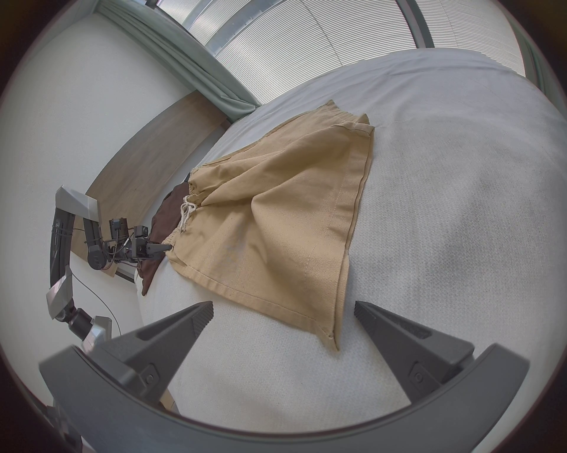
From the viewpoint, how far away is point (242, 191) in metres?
0.195

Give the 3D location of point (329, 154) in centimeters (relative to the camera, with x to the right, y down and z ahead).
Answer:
(5.3, -8.3, 15.9)

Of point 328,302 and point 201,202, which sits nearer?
point 328,302

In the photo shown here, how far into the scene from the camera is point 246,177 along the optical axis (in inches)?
7.39

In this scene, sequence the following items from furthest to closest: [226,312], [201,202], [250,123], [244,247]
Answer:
[250,123], [201,202], [244,247], [226,312]

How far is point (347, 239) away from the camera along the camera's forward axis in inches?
4.64

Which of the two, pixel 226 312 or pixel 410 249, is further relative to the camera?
pixel 226 312

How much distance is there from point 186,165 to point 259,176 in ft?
3.520

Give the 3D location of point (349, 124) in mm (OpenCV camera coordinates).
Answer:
(76, -116, 145)

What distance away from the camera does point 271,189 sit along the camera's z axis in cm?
16.6

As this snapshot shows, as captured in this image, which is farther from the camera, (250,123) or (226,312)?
(250,123)

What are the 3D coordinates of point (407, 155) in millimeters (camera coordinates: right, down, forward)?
(126, -72, 119)

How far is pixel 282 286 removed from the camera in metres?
0.129

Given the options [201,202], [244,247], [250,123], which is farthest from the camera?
[250,123]

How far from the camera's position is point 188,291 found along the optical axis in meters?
0.217

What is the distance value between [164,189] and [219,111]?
869 millimetres

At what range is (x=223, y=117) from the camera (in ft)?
3.748

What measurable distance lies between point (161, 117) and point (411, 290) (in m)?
1.426

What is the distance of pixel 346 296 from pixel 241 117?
4.719 ft

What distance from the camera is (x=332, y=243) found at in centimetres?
11.8

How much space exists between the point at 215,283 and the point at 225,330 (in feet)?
0.175

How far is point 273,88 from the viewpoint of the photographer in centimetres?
94.1

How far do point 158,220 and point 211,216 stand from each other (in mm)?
347
